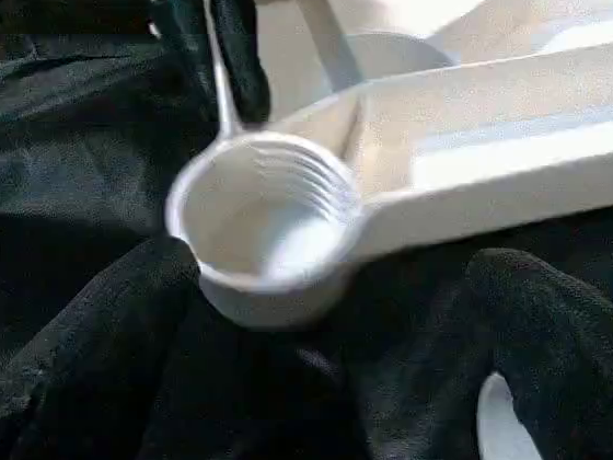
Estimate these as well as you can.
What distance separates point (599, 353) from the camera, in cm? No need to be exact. That's 6 cm.
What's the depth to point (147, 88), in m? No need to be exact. 0.23 m.
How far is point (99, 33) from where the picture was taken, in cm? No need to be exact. Its depth is about 26 cm.
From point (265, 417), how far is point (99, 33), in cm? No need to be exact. It comes to 24 cm.
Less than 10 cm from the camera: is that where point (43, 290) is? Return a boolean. False
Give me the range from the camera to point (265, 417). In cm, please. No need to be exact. It's about 15 cm away.
